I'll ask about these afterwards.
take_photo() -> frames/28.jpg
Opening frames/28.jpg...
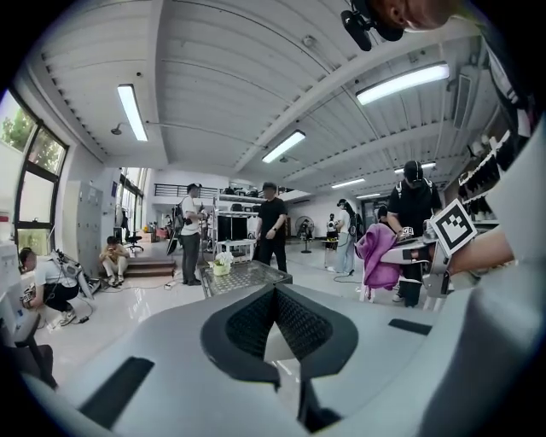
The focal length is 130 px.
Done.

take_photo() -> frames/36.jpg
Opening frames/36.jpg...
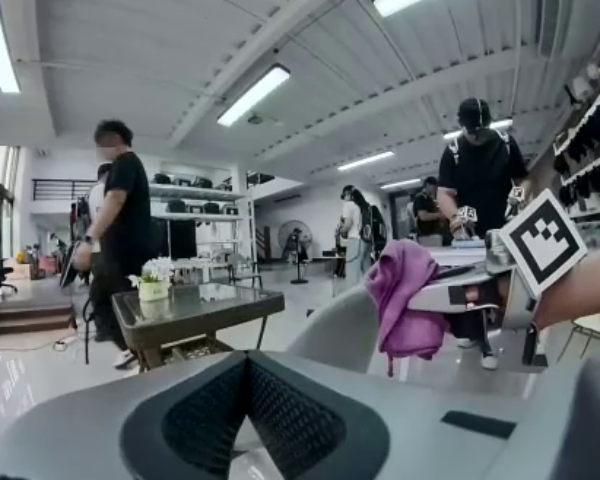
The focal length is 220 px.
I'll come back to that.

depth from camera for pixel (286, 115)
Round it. It's roughly 3.4 meters from the lens.
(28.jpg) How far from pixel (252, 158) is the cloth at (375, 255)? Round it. It's about 3.7 meters.
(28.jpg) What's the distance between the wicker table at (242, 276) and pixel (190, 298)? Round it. Close to 1.3 meters.
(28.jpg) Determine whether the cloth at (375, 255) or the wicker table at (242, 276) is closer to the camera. The cloth, I think.
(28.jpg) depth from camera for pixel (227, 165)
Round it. Its depth is about 3.7 meters.
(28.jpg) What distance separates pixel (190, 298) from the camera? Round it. 1.6 meters.
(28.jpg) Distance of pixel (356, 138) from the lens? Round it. Pixel (356, 138) sits about 2.3 meters away.
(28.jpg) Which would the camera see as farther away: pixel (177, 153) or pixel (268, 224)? That would be pixel (177, 153).
